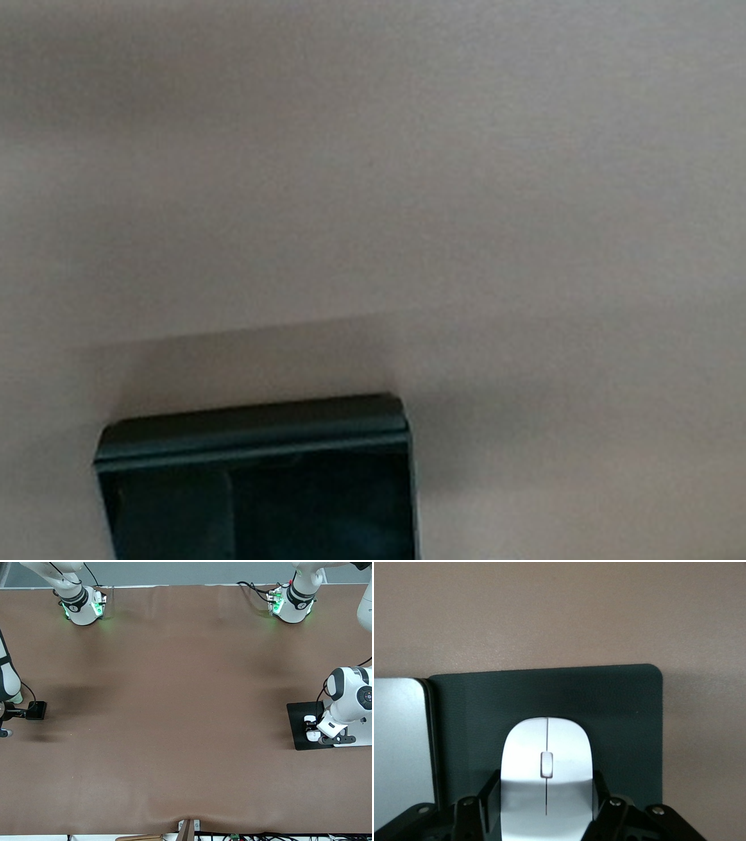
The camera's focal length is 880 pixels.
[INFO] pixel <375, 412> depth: 20 cm
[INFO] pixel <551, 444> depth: 22 cm
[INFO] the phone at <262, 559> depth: 21 cm
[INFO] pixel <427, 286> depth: 20 cm
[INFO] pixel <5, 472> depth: 21 cm
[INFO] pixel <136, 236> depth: 19 cm
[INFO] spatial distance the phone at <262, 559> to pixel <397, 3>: 13 cm
